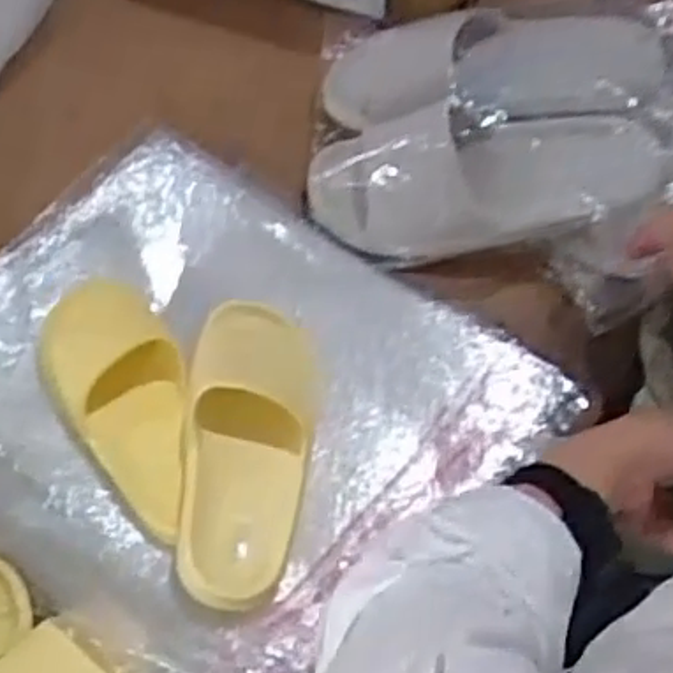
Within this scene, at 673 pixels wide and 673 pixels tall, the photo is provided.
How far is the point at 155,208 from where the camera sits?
889 millimetres

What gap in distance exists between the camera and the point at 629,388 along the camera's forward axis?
80.6 cm

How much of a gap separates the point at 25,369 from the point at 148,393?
0.359ft

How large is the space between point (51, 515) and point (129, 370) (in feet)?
0.405

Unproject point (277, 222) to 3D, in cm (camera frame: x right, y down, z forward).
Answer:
(-5.1, -9.8, 88.1)

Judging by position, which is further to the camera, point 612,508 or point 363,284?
point 363,284

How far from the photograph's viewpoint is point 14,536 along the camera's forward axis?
75.0cm

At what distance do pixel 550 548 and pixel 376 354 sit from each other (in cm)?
37.1

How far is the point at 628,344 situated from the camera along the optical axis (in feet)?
2.638

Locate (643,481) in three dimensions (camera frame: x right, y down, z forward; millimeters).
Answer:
(164, 78, 550)

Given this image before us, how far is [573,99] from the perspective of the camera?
841 mm

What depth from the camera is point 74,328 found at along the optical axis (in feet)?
2.664

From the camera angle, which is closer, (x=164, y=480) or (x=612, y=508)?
(x=612, y=508)

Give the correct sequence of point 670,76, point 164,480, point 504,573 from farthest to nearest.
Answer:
point 670,76
point 164,480
point 504,573

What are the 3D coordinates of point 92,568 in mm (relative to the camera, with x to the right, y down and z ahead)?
(-181, 172, 741)

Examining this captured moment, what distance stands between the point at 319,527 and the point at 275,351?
0.480ft

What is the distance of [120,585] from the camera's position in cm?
73.7

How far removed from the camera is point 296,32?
1.090 m

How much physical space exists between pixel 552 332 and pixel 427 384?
0.125m

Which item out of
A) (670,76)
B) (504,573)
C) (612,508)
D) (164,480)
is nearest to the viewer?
(504,573)

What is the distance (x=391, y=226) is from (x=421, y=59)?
0.155 meters

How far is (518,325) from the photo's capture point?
86.7 centimetres

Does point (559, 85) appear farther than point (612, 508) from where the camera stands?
Yes
